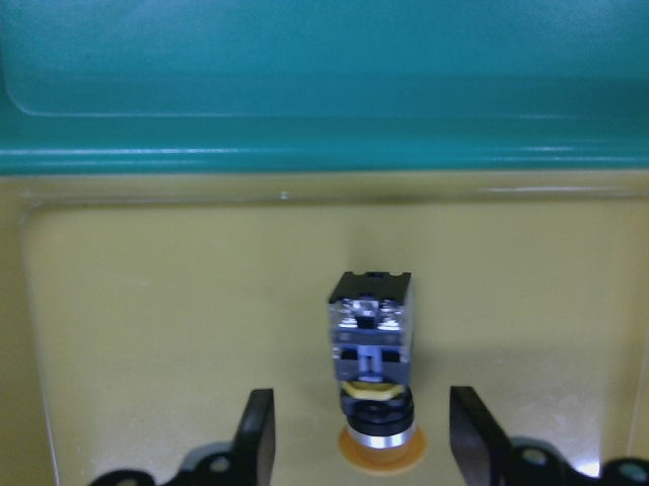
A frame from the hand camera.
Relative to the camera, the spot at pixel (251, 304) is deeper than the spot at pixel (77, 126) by 2.9 centimeters.
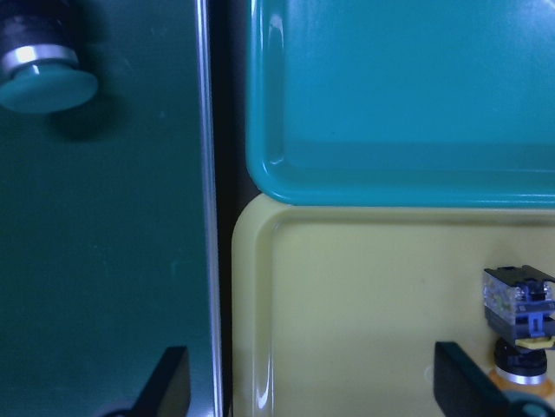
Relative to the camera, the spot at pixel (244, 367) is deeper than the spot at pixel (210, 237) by 5.1 centimeters.
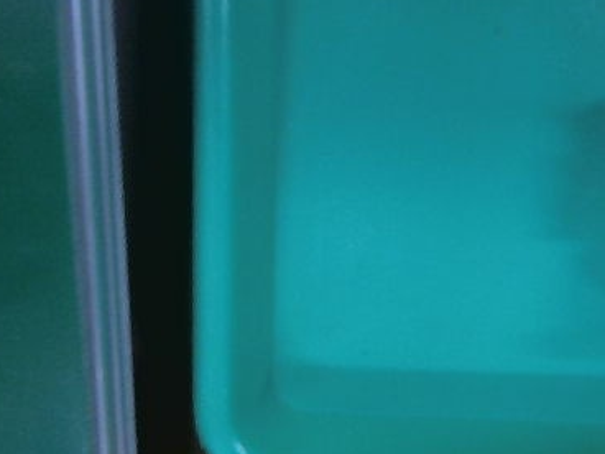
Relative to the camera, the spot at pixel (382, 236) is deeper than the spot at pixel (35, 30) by 6.3 centimeters.
